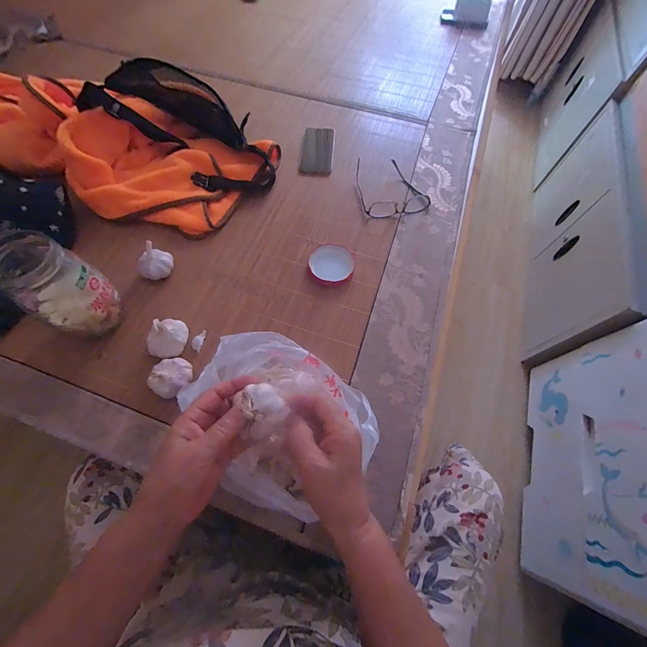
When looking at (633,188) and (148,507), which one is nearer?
(148,507)

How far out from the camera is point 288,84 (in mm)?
845

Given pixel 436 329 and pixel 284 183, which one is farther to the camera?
pixel 284 183

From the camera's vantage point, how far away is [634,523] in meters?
0.51

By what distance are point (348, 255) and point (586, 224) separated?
87.9 centimetres

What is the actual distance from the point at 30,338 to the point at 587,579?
1083 mm

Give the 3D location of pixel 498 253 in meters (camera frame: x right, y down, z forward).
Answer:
(0.727, -0.293, 1.232)

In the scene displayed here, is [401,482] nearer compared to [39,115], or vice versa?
[401,482]

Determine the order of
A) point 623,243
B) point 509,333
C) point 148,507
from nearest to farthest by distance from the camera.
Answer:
1. point 148,507
2. point 623,243
3. point 509,333

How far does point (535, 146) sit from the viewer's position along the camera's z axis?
152.2 cm

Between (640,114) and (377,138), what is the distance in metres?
0.84

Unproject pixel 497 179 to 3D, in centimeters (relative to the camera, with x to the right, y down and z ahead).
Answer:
(85.8, -71.0, 145.7)

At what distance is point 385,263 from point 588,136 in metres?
1.18

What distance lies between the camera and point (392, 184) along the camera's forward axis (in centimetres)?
64.4

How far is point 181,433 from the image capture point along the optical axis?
278mm

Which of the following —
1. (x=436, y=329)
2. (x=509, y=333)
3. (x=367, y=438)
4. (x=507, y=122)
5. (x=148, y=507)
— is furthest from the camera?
(x=507, y=122)

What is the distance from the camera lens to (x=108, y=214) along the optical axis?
567 millimetres

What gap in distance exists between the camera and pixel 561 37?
146.6 cm

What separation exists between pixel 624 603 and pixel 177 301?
90.1 centimetres

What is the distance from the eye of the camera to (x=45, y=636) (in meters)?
0.23

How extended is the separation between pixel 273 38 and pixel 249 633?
1.41 meters

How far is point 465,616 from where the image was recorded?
1.251 feet

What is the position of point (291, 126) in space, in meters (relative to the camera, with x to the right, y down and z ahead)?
(-0.080, -0.495, 0.742)
